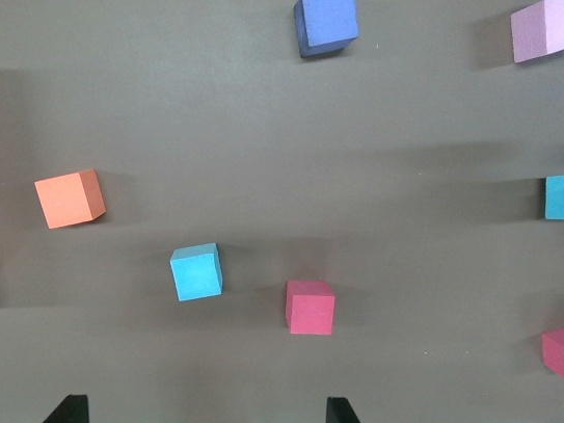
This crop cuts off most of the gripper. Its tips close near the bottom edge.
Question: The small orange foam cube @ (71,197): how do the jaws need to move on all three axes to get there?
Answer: left: 19.8 cm, then up: 10.2 cm, then forward: 35.5 cm

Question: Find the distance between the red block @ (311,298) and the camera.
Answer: 55.0 cm

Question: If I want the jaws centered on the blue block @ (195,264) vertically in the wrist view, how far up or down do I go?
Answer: up: 1.5 cm

